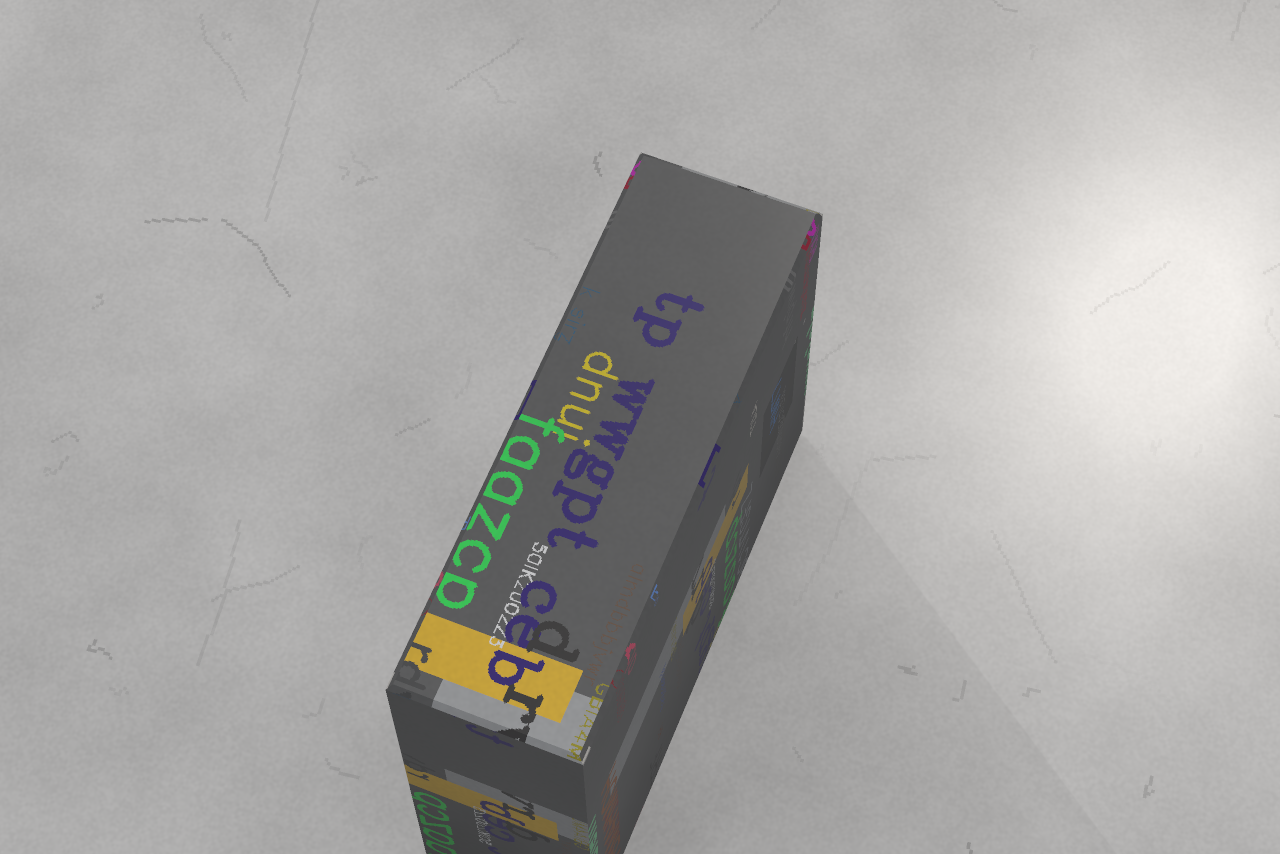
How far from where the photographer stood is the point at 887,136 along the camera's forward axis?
0.479 meters

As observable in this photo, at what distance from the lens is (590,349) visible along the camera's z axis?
0.382 metres

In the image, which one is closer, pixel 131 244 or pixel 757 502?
pixel 757 502

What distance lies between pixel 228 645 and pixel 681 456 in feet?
0.325

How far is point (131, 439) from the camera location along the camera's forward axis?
0.454 metres

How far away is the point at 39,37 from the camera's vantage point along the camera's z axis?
0.490m

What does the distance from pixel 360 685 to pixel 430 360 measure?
5.8 centimetres

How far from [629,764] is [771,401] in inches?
2.24

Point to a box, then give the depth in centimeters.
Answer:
[612, 524], 37.0 centimeters

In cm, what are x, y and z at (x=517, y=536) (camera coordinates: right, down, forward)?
(-1.6, 1.5, 37.0)

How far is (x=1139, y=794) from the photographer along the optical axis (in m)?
0.425

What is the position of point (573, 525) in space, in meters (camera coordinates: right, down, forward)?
(-0.009, 0.013, 0.370)

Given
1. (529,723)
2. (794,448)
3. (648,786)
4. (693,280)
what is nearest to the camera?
(529,723)

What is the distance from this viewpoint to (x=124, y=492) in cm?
45.0

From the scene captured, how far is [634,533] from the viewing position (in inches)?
14.55

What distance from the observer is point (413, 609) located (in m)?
0.440

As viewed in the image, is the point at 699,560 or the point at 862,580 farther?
the point at 862,580
